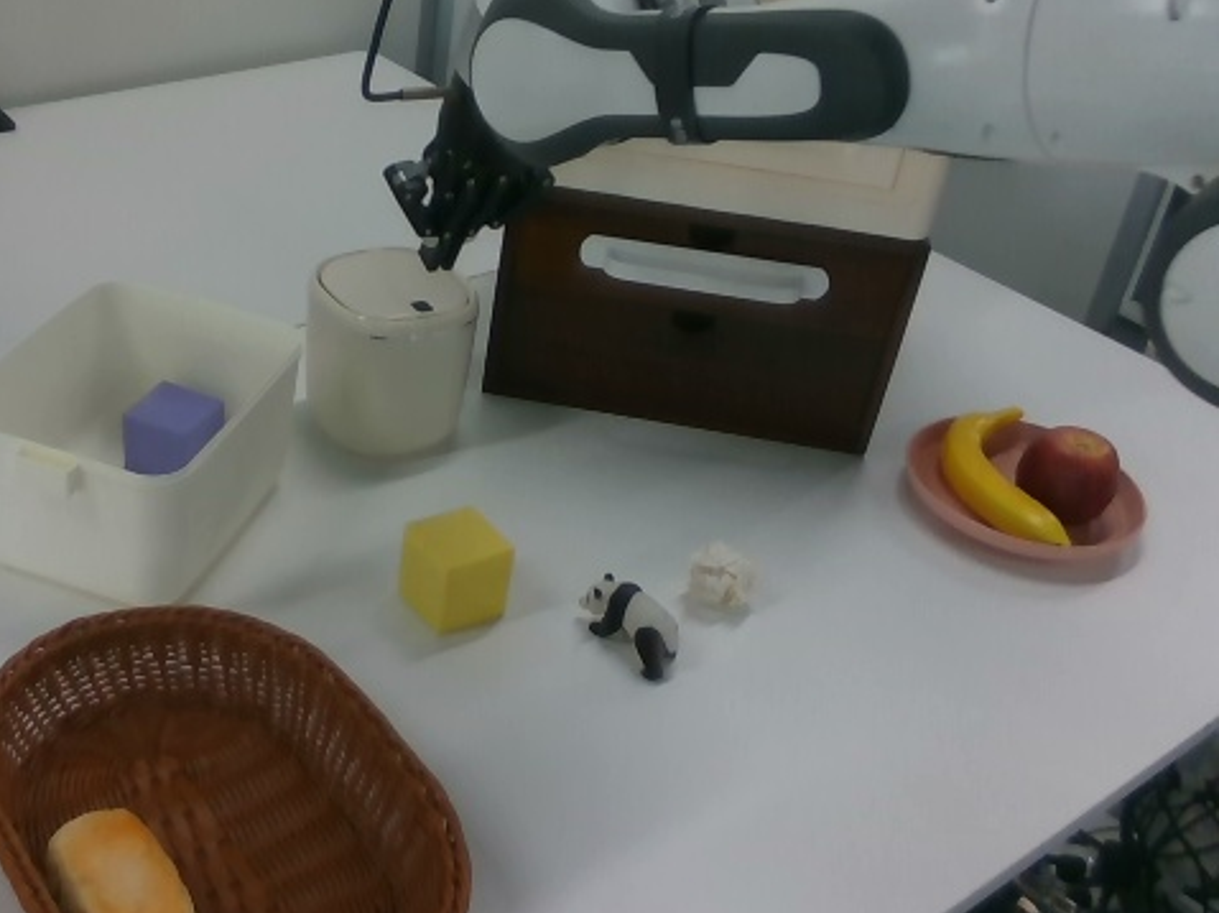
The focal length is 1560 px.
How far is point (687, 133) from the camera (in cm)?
78.1
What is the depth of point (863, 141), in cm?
73.8
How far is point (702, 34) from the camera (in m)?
0.75
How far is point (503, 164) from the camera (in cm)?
102.8
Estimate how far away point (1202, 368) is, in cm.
59.8
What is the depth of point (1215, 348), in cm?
58.7
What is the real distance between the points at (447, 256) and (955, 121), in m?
0.48
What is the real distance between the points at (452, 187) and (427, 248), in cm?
6.8
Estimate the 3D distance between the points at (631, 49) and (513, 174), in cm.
30.6
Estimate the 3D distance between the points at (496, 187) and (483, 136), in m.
0.07
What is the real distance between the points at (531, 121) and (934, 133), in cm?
21.2
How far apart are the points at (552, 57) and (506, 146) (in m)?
0.21
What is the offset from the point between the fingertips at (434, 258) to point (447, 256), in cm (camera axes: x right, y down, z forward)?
0.9, -0.1, -0.8
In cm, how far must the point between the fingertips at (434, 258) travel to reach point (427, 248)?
2.7
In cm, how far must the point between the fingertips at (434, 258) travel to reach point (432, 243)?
3.1
